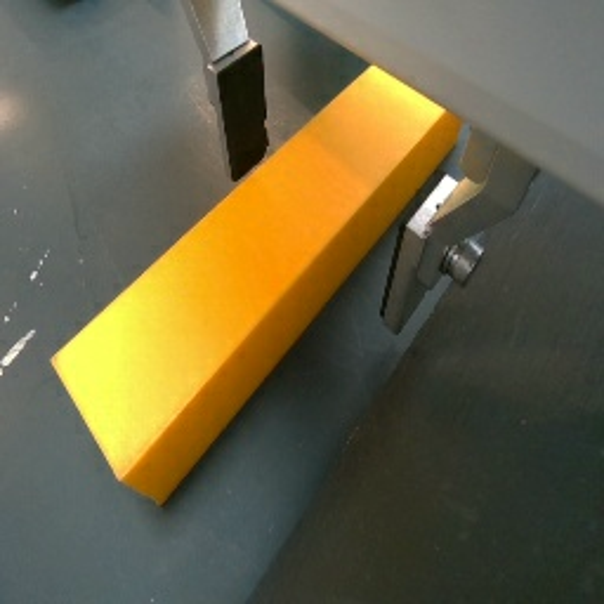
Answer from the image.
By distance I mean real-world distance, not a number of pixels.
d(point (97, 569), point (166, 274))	76 millimetres
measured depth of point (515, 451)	90 millimetres
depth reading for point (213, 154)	194 millimetres
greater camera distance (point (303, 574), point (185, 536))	point (185, 536)
